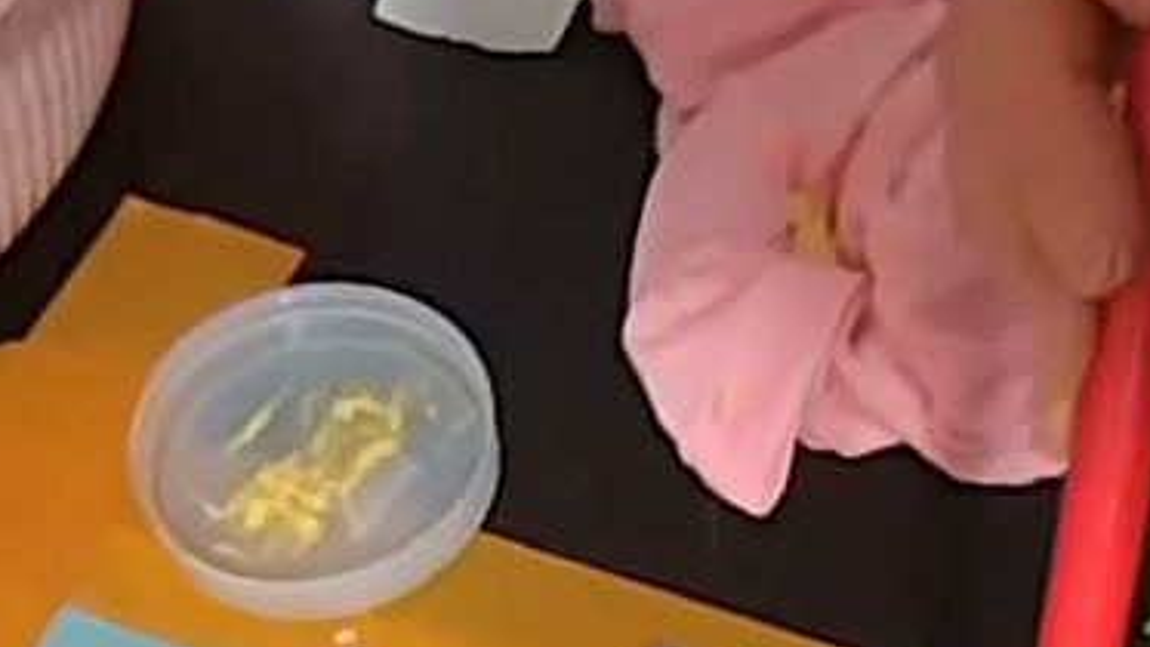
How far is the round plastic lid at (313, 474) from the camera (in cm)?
36.5
